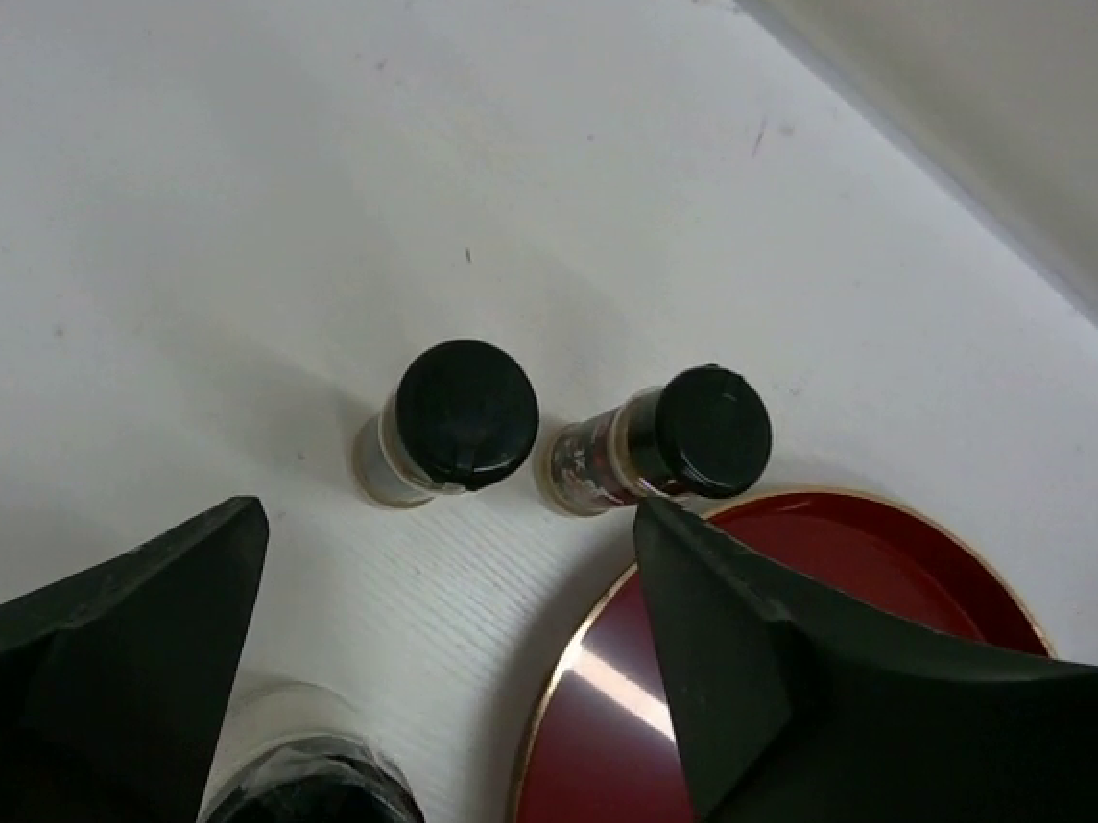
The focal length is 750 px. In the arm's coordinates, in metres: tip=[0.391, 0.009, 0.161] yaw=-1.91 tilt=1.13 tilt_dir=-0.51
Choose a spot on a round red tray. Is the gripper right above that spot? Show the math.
Round red tray: at (603, 802)
Going straight down, the gripper lands at: (332, 555)
Error right in the picture ≈ 0.112 m
Error up in the picture ≈ -0.097 m
Picture right, in the arm's axes = (cos(yaw), sin(yaw)) = (cos(-1.91), sin(-1.91)) = (-0.333, -0.943)
Picture up, in the arm's axes = (-sin(yaw), cos(yaw)) = (0.943, -0.333)
Move = error right × picture right + error up × picture up = 0.112 × (-0.333, -0.943) + (-0.097) × (0.943, -0.333) = (-0.129, -0.073) m
New position = tip + move = (0.391, 0.009) + (-0.129, -0.073) = (0.262, -0.064) m
Length of the move = √((-0.129)² + (-0.073)²) = 0.148 m
Lined up (within 0.02 m)? 0.148 ≥ 0.02, so no
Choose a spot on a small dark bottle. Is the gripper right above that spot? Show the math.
Small dark bottle: at (692, 438)
Going straight down, the gripper lands at: (332, 555)
Error right in the picture ≈ 0.090 m
Error up in the picture ≈ 0.030 m
Picture right, in the arm's axes = (cos(yaw), sin(yaw)) = (cos(-1.91), sin(-1.91)) = (-0.333, -0.943)
Picture up, in the arm's axes = (-sin(yaw), cos(yaw)) = (0.943, -0.333)
Move = error right × picture right + error up × picture up = 0.090 × (-0.333, -0.943) + 0.030 × (0.943, -0.333) = (-0.002, -0.095) m
New position = tip + move = (0.391, 0.009) + (-0.002, -0.095) = (0.389, -0.086) m
Length of the move = √((-0.002)² + (-0.095)²) = 0.095 m
Lined up (within 0.02 m)? 0.095 ≥ 0.02, so no
